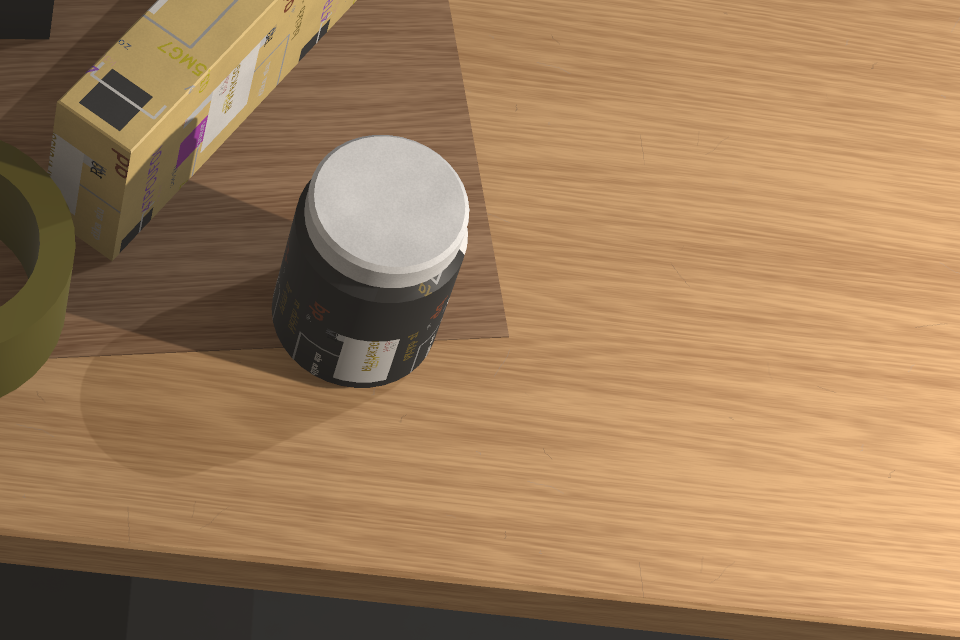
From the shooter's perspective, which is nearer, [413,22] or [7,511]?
[7,511]

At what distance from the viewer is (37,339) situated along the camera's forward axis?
1269 mm

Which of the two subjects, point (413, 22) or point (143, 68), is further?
point (413, 22)

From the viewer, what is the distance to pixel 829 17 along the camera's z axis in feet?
4.803

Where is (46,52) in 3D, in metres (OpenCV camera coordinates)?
(-0.186, -0.115, 1.374)

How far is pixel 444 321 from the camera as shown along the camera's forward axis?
1.345 meters

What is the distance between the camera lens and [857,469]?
1348 millimetres

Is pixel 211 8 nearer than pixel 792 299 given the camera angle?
Yes

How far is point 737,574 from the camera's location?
1312 mm

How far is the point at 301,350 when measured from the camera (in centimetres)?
130.5

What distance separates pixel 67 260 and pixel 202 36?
0.106 m

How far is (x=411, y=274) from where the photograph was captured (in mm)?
1243

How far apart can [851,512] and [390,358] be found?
0.206 metres

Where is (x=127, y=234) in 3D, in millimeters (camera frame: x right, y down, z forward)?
(-146, -35, 1323)

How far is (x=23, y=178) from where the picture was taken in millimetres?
1284

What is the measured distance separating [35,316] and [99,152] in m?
0.071

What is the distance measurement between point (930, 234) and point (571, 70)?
17.5 cm
